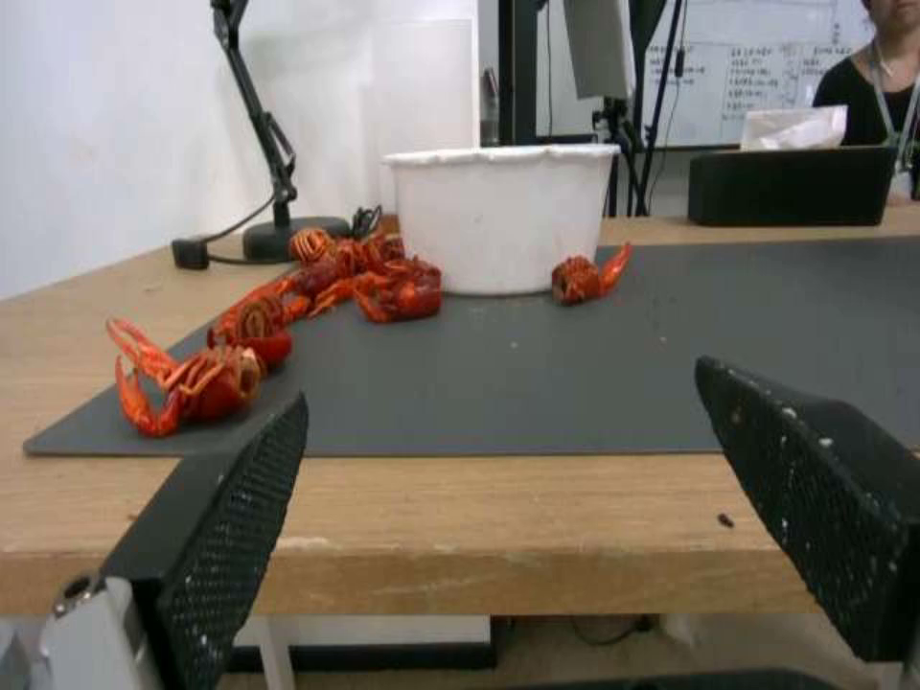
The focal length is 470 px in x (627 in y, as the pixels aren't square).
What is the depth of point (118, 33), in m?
0.72
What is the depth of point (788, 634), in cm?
111.4
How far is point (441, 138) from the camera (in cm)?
71.0
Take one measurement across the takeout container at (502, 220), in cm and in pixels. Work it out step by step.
True size ≈ 17.8 cm
Edges: (400, 226), (601, 216)
Size in the image = sqrt((601 - 400)^2 + (226 - 216)^2) = 201 px
